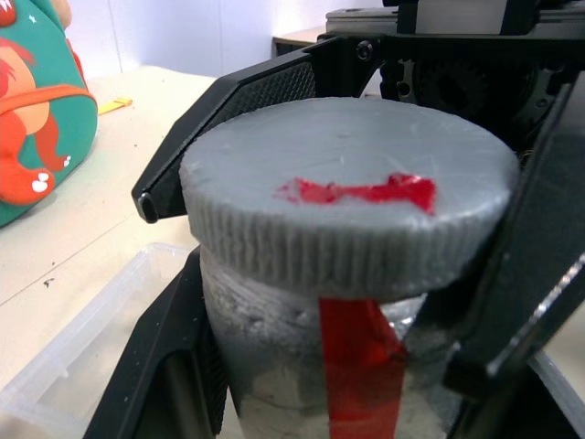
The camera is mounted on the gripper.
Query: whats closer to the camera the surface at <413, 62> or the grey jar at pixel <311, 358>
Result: The grey jar at pixel <311, 358>.
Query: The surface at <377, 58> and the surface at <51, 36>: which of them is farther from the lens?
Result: The surface at <51, 36>.
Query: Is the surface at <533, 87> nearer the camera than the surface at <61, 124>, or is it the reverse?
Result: The surface at <533, 87>.
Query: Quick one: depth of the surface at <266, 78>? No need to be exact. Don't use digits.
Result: Three inches.
